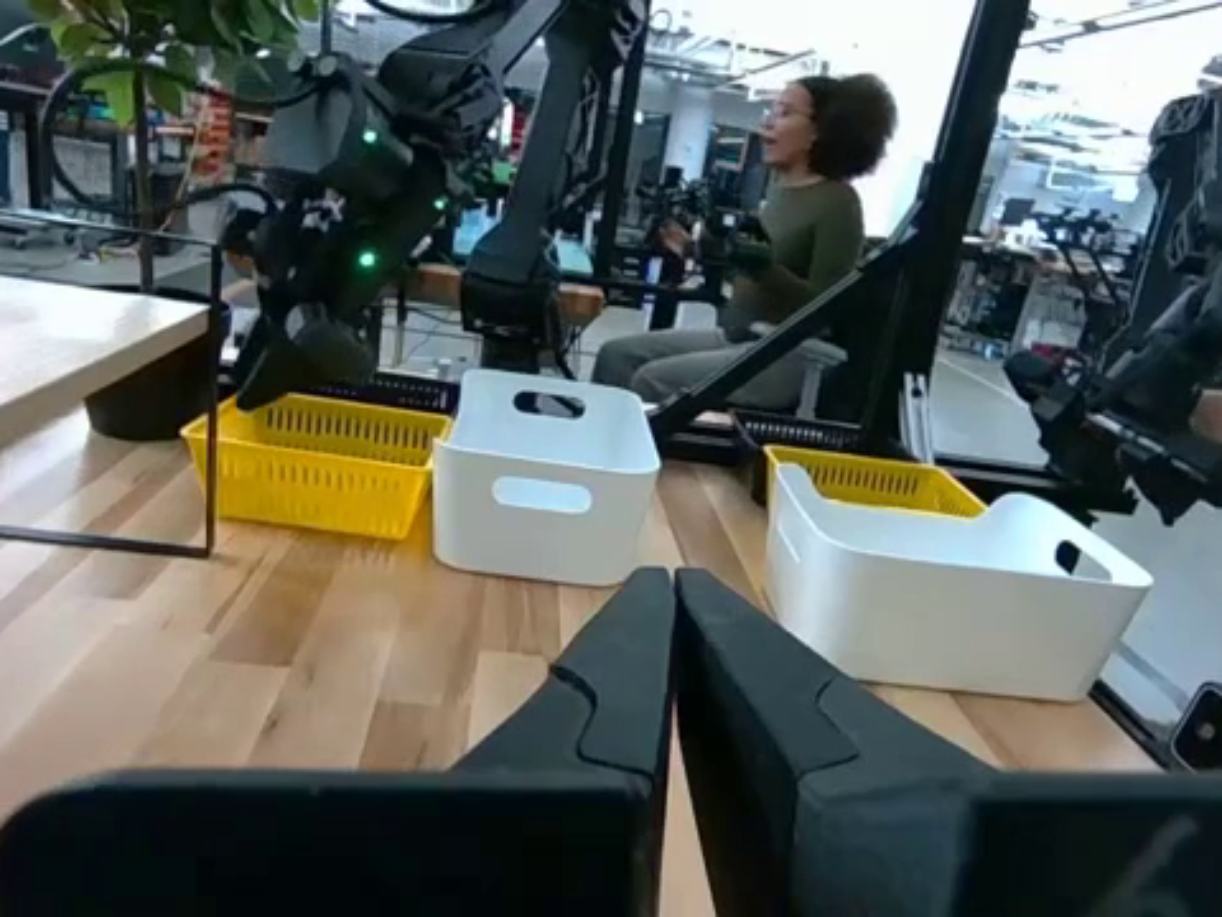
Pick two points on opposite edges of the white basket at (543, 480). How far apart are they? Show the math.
True span ≈ 12.8 cm
Edge pixels: (437, 464), (652, 492)
Span in the image = √((652 - 437)² + (492 - 464)²) = 217 px
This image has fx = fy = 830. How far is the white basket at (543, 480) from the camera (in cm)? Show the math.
Depth = focal length × true span / span in the image = 830 × 12.8 / 217 = 49.0 cm
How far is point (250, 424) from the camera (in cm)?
61.0
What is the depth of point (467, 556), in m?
0.512
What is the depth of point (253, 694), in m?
0.376
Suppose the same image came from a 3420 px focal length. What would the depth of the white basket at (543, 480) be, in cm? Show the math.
Depth = focal length × true span / span in the image = 3420 × 12.8 / 217 = 201.7 cm
